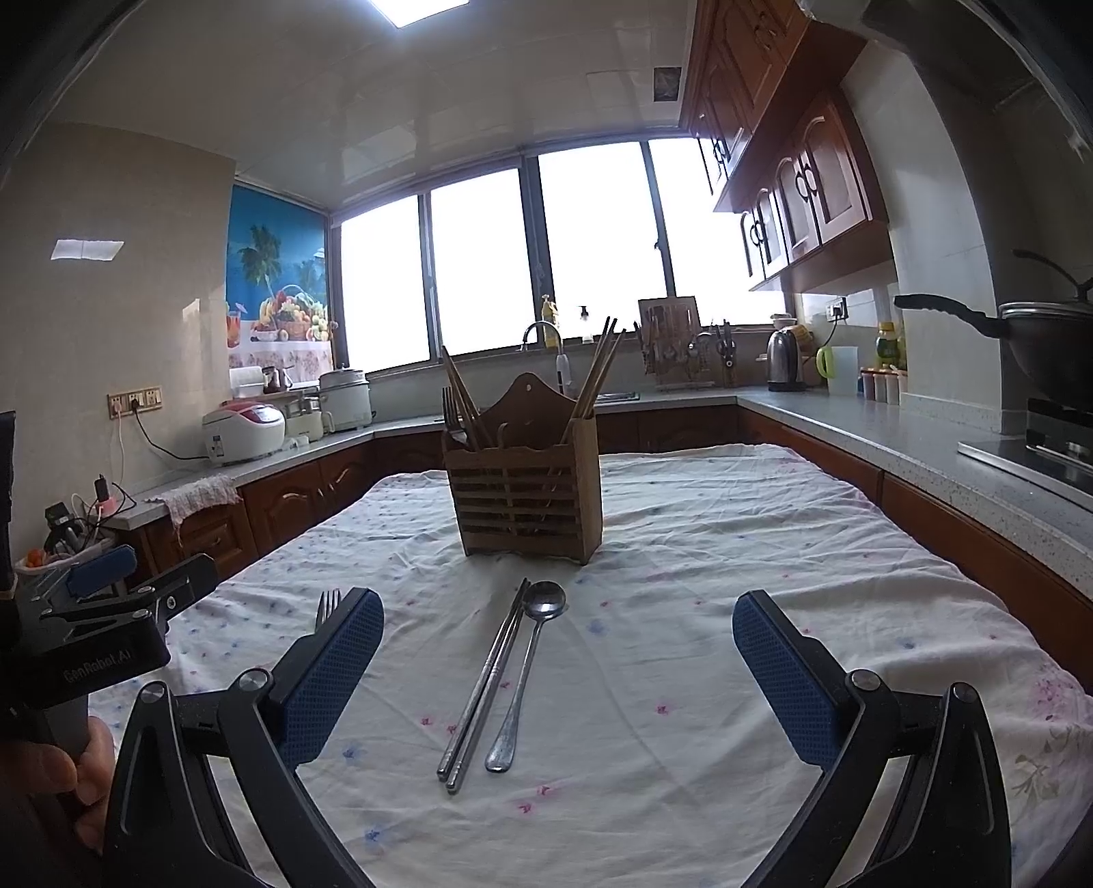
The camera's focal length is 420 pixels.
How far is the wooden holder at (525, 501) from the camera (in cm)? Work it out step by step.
Real size ≈ 15.2 cm
Edge pixels: (454, 502), (599, 490)
Size in pixels = √((599 - 454)² + (502 - 490)²) = 145 px
Depth = focal length · real size / size in pixels = 420 · 15.2 / 145 = 44.0 cm
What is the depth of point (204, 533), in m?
0.81
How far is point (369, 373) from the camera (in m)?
2.30
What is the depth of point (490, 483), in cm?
41.3
